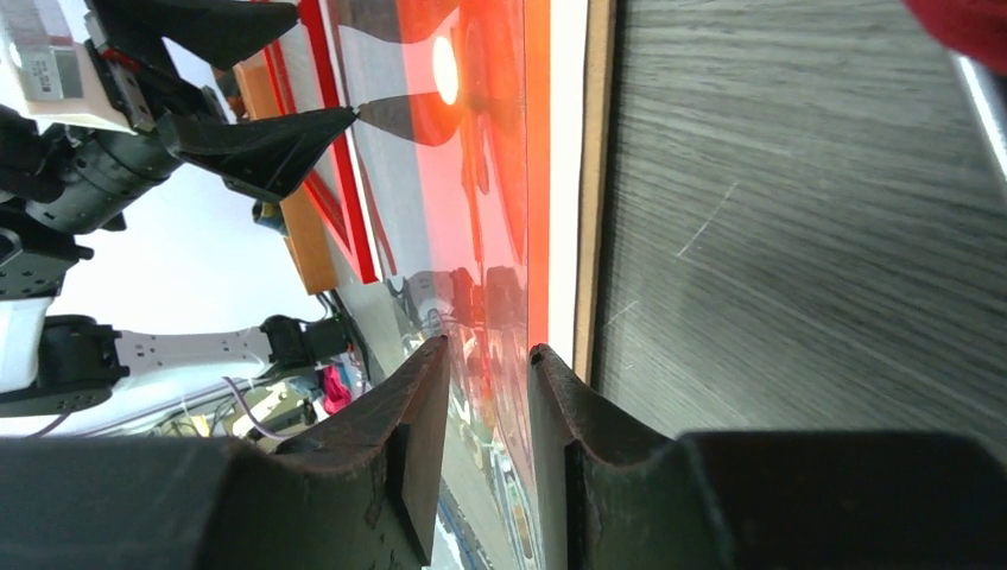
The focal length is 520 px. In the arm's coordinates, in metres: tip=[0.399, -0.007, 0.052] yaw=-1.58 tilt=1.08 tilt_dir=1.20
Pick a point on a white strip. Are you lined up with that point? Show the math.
White strip: at (564, 147)
Going straight down, the gripper lands at: (601, 312)
Offset right in the image ≈ -0.021 m
Offset up in the image ≈ 0.049 m
Image right, in the arm's axes = (cos(yaw), sin(yaw)) = (cos(-1.58), sin(-1.58)) = (-0.009, -1.000)
Image up, in the arm's axes = (-sin(yaw), cos(yaw)) = (1.000, -0.009)
Move = offset right * image right + offset up * image up = -0.021 * (-0.009, -1.000) + 0.049 * (1.000, -0.009) = (0.049, 0.021) m
New position = tip + move = (0.399, -0.007) + (0.049, 0.021) = (0.448, 0.014) m
Length of the move = sqrt(0.049^2 + 0.021^2) = 0.053 m
Lined up (within 0.02 m)? 0.053 >= 0.02, so no
